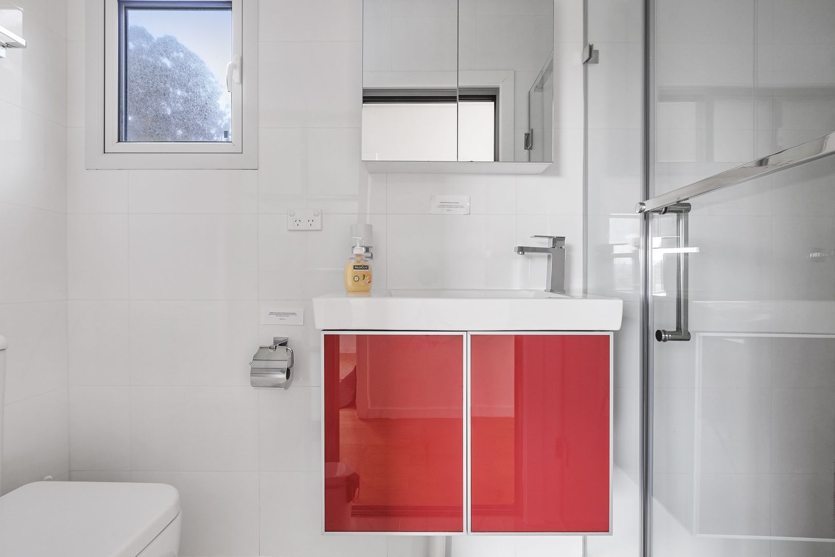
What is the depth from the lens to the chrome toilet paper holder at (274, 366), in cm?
138.0
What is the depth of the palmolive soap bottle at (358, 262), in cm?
128.5
